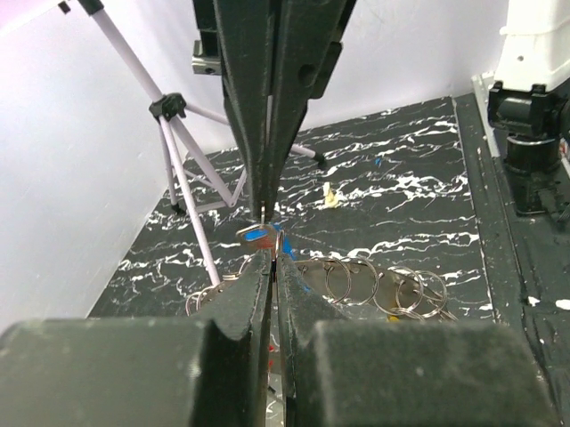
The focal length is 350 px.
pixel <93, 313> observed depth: 0.690 meters
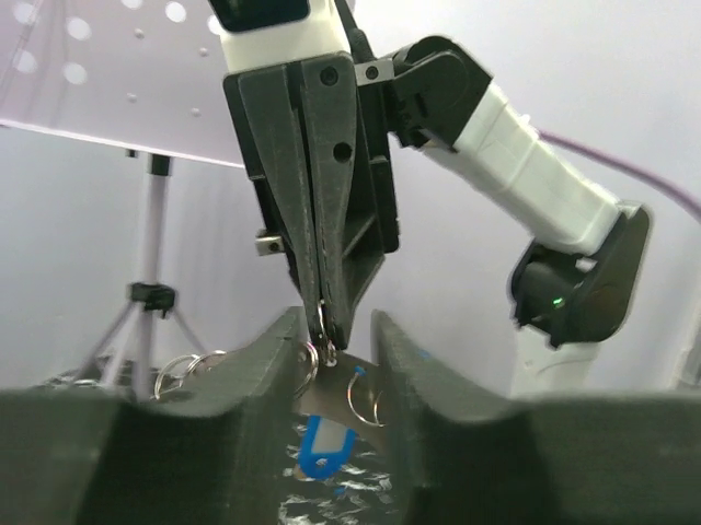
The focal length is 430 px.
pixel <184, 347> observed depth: 0.906 meters
